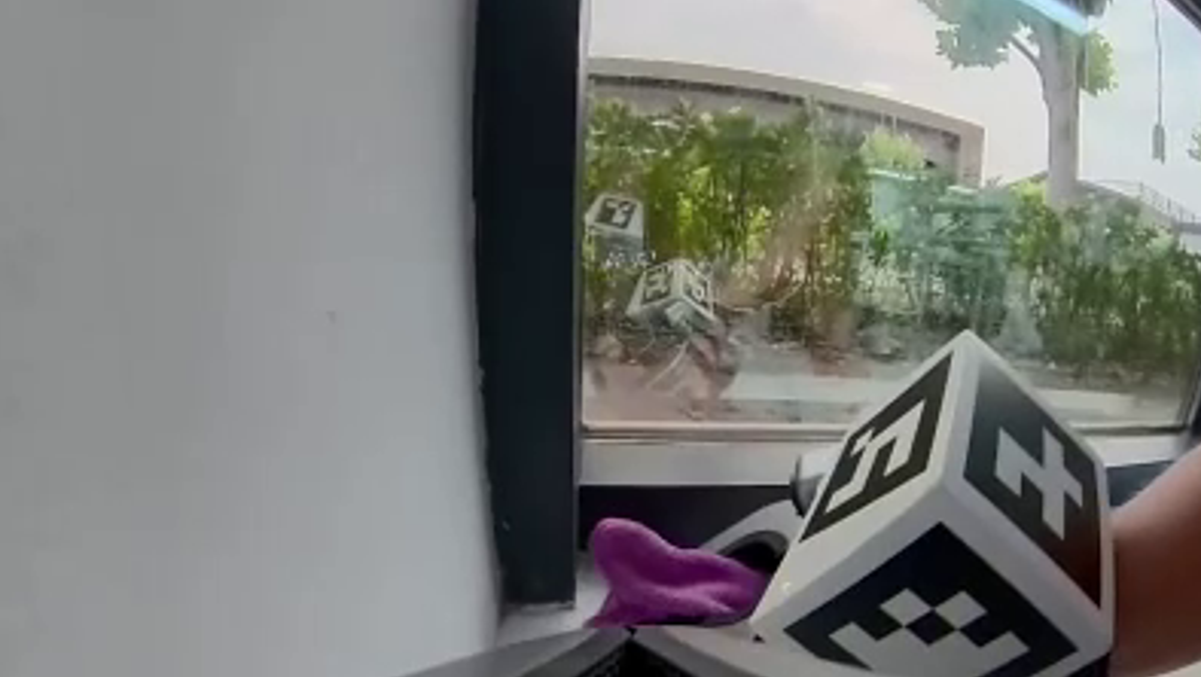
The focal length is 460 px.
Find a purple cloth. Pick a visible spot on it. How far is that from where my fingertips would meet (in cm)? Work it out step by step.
Where the fingertips would meet: at (655, 615), depth ≈ 11.0 cm
Purple cloth: at (656, 583), depth ≈ 20.6 cm
Forward = object depth − fingertip depth = 20.6 − 11.0 = 9.6 cm
Right of the fingertips ≈ 0.8 cm
Down from the fingertips ≈ 3.1 cm
Distance = √(forward² + right² + down²) = √(9.6² + 0.8² + 3.1²) = 10.1 cm
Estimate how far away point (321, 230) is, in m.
0.082
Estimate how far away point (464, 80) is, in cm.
15.3
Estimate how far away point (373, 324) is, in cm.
10.8
